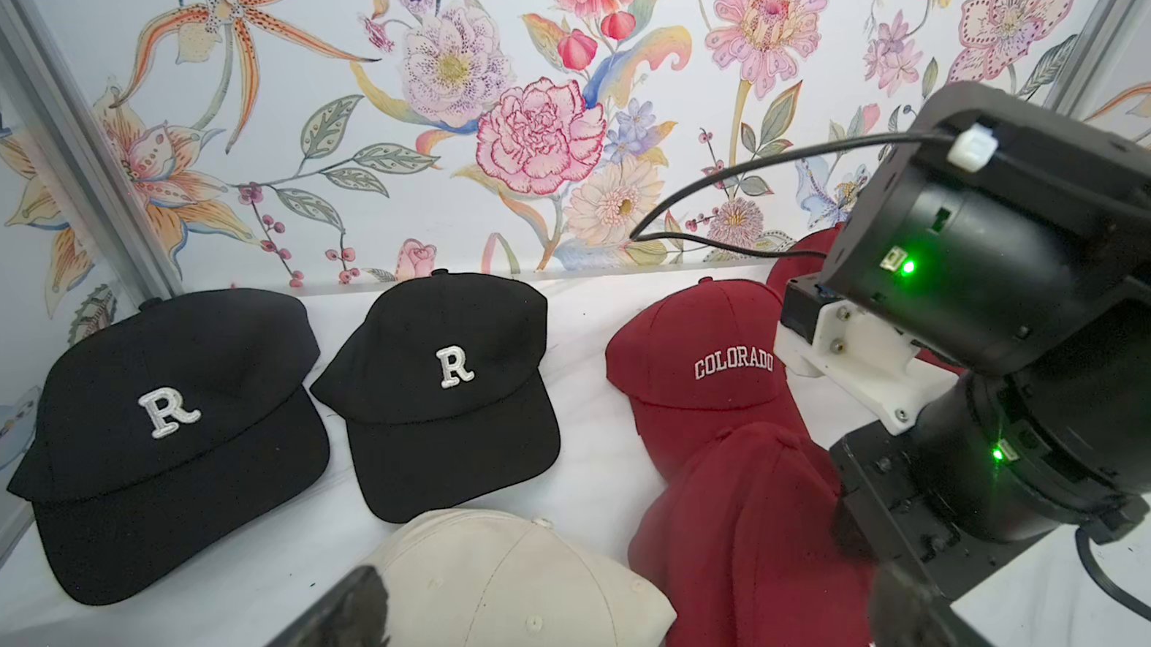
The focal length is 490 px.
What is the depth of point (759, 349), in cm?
45.0
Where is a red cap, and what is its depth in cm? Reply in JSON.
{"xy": [697, 371], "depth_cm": 44.7}
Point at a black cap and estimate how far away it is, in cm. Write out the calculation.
Location: (180, 438)
Opposite edges: (114, 324), (229, 531)
Apparent size = sqrt((229 - 114)^2 + (531 - 324)^2) = 237 px
Actual size ≈ 17.8 cm
Depth = focal length * actual size / apparent size = 490 * 17.8 / 237 = 36.8 cm
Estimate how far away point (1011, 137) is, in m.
0.12
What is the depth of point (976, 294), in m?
0.13
